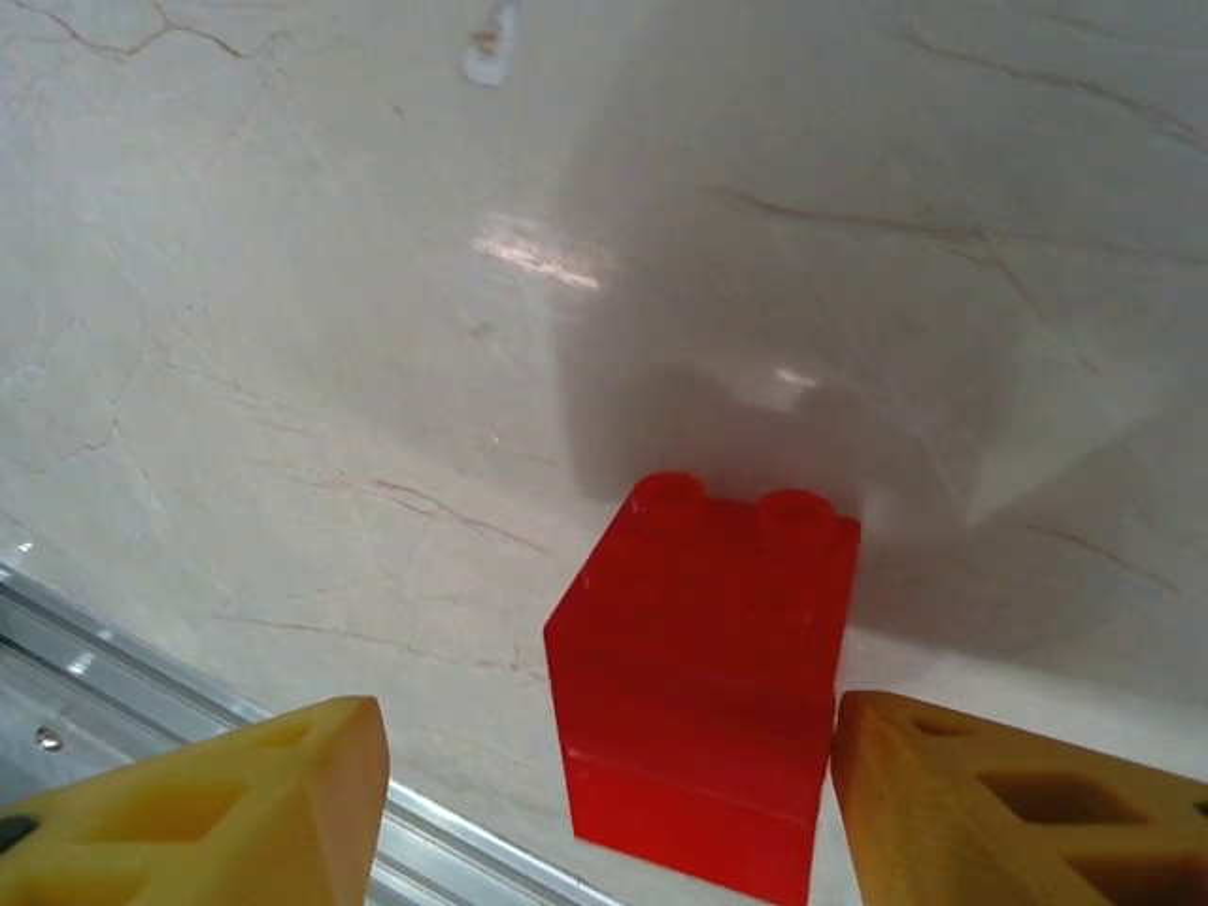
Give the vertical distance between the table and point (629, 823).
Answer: 3.0 cm
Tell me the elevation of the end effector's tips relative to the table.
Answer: 2.8 cm
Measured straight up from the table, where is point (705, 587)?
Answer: 1.9 cm
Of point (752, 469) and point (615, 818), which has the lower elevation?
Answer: point (752, 469)
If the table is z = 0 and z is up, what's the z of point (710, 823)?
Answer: 3.0 cm
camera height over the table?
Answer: 8.4 cm
